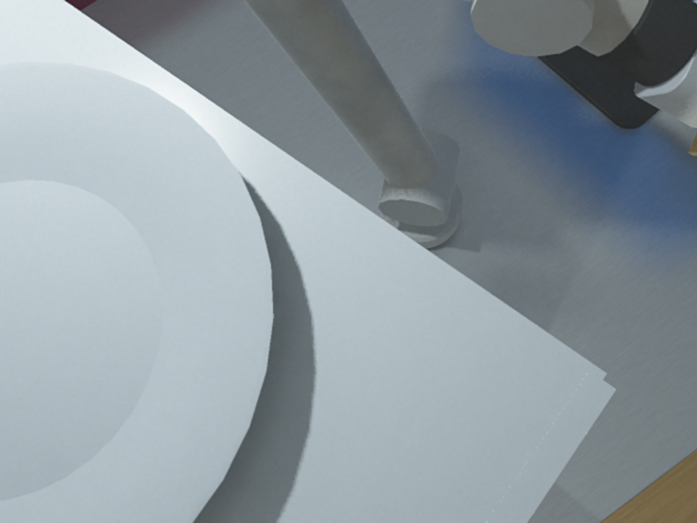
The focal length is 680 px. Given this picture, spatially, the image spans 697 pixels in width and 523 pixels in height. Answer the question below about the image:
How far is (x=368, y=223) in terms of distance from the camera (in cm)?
31.9

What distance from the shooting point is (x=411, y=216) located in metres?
0.790

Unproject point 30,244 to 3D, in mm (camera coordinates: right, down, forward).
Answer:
(-152, -8, 332)

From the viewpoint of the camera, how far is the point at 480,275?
0.858m

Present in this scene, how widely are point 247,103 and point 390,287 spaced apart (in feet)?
2.357

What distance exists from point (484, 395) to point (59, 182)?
0.227 meters

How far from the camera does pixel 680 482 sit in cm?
132.7

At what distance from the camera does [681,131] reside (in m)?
0.881

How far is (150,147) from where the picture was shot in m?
0.327

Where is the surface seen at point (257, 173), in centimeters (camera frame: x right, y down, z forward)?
(-4.4, -4.2, 33.3)

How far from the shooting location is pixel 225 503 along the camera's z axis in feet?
0.954

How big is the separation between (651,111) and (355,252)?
716mm

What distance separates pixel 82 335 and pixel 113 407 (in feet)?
0.121

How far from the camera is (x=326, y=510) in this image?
285mm

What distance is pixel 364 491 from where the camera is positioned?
28.5 cm

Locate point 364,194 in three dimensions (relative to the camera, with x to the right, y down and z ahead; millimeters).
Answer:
(22, -89, 908)

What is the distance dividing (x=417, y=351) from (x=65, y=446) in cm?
15.9
